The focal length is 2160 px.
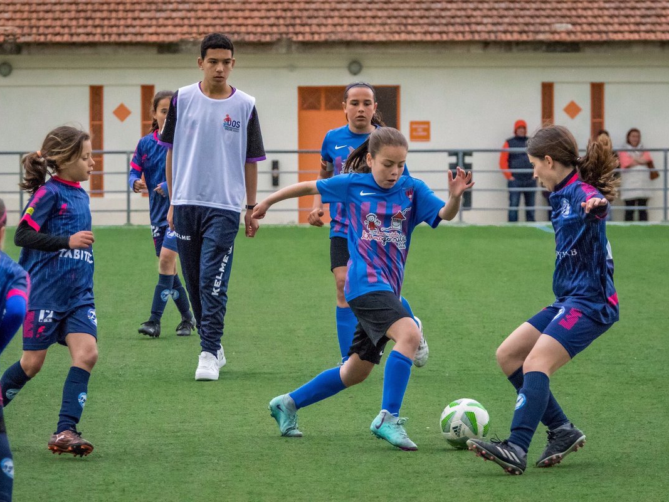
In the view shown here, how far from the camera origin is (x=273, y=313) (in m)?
19.0

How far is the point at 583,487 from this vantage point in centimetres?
897

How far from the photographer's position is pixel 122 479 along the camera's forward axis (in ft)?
30.1

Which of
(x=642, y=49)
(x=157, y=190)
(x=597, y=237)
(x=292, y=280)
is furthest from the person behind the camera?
(x=642, y=49)

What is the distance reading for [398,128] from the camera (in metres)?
43.6

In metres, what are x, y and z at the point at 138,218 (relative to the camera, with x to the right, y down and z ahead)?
(-3.78, -0.62, 41.70)

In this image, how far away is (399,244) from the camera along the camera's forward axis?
10478 millimetres

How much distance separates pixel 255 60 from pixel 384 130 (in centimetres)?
3244

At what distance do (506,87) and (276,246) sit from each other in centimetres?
1517

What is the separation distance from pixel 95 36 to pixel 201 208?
28205mm

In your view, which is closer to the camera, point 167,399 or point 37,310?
point 37,310

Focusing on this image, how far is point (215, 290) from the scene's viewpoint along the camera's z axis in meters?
13.7

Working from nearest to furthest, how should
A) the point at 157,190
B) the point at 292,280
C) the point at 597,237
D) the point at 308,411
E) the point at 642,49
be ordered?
1. the point at 597,237
2. the point at 308,411
3. the point at 157,190
4. the point at 292,280
5. the point at 642,49

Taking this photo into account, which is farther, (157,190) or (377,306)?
(157,190)

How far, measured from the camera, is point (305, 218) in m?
40.7

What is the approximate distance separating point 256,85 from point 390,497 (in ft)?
113

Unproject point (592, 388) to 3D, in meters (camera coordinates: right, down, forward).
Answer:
(1.56, 0.83, 13.06)

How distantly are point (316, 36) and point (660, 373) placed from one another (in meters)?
28.0

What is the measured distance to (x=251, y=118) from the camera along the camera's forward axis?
14.0 m

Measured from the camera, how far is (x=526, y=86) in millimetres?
43144

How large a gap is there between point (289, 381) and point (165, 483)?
4.45 m

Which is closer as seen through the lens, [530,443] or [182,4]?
[530,443]

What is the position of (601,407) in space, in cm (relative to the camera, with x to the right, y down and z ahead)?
(149, 87, 1207)
